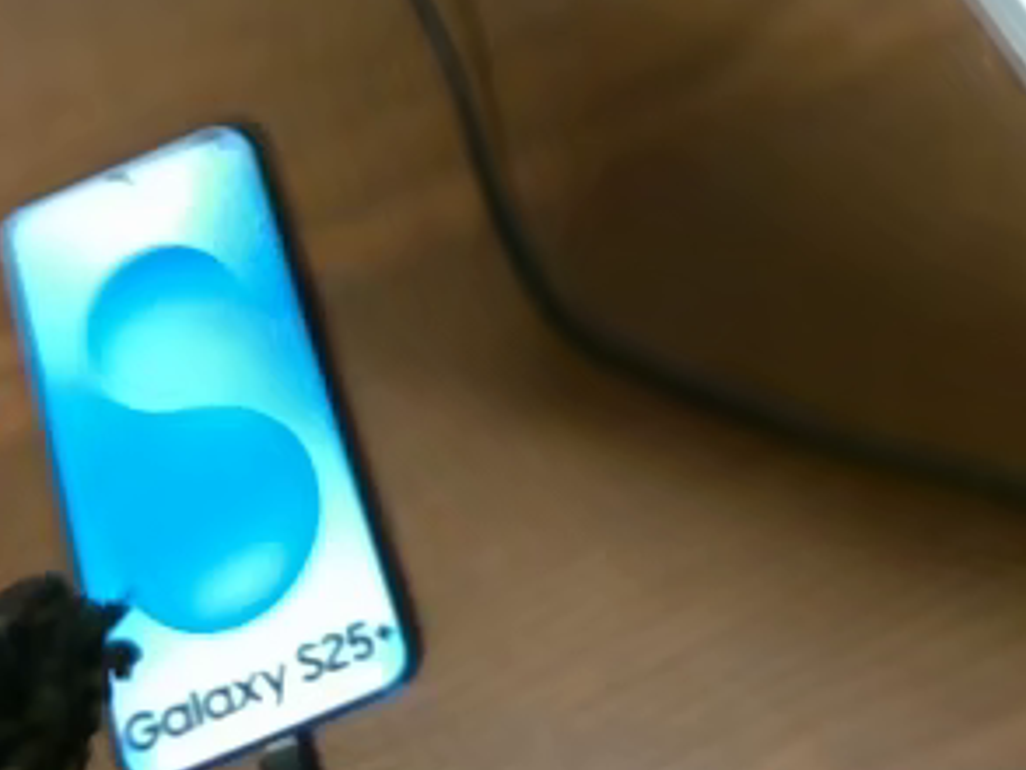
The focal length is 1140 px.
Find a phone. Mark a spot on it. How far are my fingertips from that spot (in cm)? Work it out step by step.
Where the fingertips would meet: pixel (592, 688), depth ≈ 9.5 cm
Phone: pixel (229, 540), depth ≈ 27.8 cm
Ahead = object depth - fingertip depth = 27.8 - 9.5 = 18.3 cm
Right of the fingertips ≈ -8.9 cm
Down from the fingertips ≈ 3.1 cm
Distance = sqrt(ahead^2 + right^2 + down^2) = sqrt(18.3^2 + (-8.9)^2 + 3.1^2) = 20.6 cm
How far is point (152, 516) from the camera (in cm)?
28.2
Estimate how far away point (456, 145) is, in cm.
31.5
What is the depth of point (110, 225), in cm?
31.1
